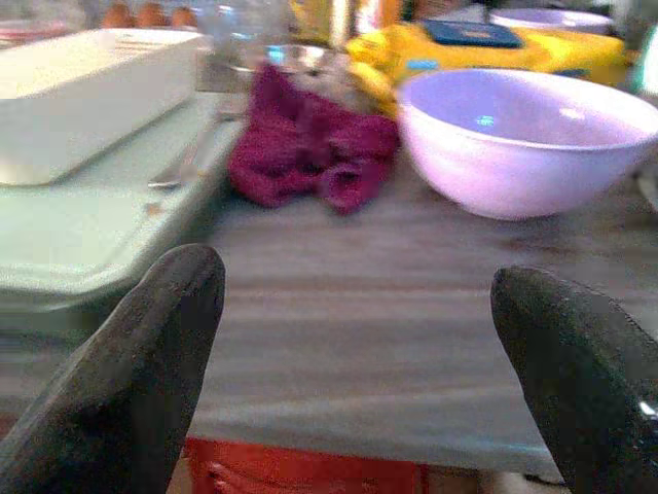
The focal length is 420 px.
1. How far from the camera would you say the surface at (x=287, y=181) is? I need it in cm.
roughly 25.0 centimeters
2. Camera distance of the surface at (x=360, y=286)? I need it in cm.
roughly 20.2 centimeters
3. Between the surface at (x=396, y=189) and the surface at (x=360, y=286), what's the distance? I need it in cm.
roughly 9.3 centimeters
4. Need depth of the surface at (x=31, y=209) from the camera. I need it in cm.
roughly 21.3 centimeters
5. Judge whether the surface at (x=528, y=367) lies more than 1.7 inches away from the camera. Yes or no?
yes
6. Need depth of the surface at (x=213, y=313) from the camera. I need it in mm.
roughly 91 millimeters
